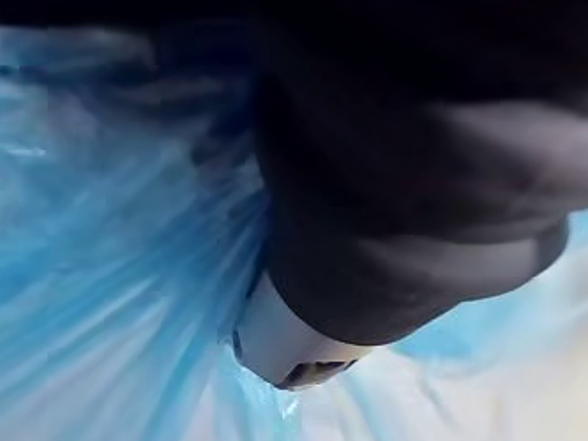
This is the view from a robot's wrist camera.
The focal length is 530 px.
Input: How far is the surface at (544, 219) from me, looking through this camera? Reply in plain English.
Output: The depth of the surface at (544, 219) is 61 mm.
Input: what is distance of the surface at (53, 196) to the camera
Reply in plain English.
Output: The z-distance from the camera to the surface at (53, 196) is 113 mm.
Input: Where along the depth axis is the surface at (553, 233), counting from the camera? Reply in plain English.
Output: The distance from the camera to the surface at (553, 233) comes out to 67 mm.
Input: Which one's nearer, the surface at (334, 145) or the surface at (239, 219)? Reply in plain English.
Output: Of the two, the surface at (334, 145) and the surface at (239, 219), the one nearest the camera is the surface at (334, 145).
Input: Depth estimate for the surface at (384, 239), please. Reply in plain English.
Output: The photo places the surface at (384, 239) at a depth of 66 mm.
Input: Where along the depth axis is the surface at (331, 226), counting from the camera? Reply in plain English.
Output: From the viewpoint of this photo, the surface at (331, 226) is 68 mm away.
